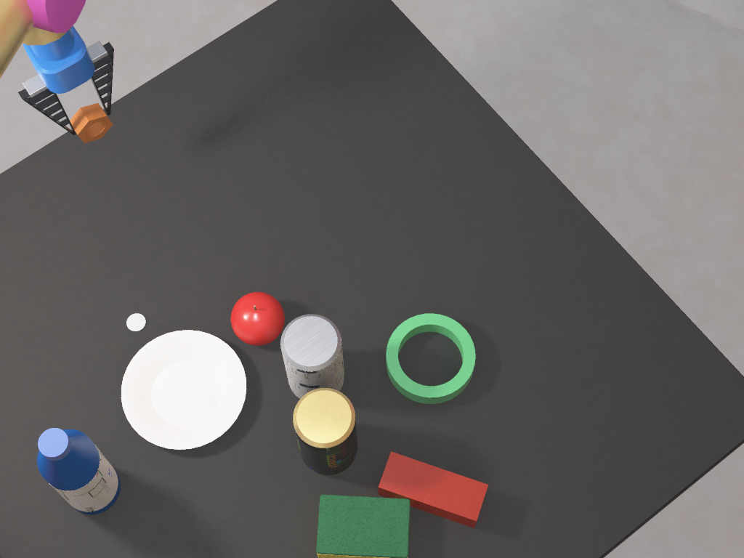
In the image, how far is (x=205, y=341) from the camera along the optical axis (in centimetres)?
145.2

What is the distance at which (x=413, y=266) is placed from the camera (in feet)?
4.941

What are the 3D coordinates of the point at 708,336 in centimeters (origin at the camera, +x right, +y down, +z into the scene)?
(63.4, 10.8, 233.8)

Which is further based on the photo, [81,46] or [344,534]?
[344,534]

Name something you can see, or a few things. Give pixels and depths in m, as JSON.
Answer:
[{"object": "plate", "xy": [183, 389], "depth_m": 1.442}]

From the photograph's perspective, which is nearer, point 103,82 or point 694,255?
point 103,82

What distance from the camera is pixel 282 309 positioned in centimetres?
144.9

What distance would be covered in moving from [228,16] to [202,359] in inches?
53.27

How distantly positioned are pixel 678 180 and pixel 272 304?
1.285 metres

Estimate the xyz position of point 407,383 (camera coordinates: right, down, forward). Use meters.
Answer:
(0.040, 0.120, 1.422)

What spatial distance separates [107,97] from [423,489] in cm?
55.4

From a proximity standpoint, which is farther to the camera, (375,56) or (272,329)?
(375,56)

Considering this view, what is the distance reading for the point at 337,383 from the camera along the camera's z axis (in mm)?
1407

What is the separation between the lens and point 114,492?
1.376 metres

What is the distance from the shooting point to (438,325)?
4.756ft

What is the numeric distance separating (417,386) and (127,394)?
0.333m

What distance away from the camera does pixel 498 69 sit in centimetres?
257.6

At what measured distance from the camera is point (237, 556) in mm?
1369
